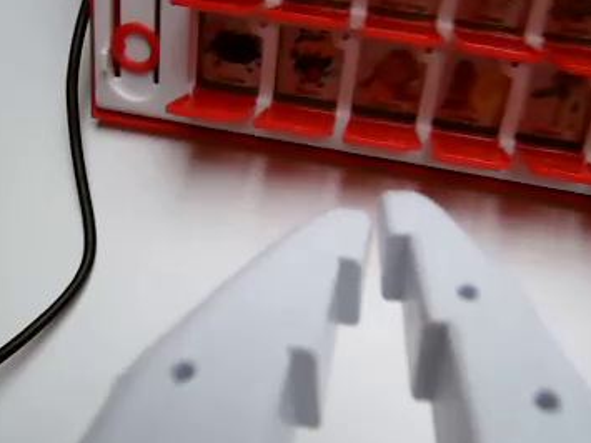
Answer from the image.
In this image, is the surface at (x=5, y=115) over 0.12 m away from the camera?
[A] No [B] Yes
B

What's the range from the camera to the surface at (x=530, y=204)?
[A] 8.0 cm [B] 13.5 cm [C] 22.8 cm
C

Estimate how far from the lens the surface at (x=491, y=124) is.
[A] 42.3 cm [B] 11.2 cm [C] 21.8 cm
C

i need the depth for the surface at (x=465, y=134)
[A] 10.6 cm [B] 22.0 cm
B

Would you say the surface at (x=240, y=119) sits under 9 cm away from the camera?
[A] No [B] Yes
A

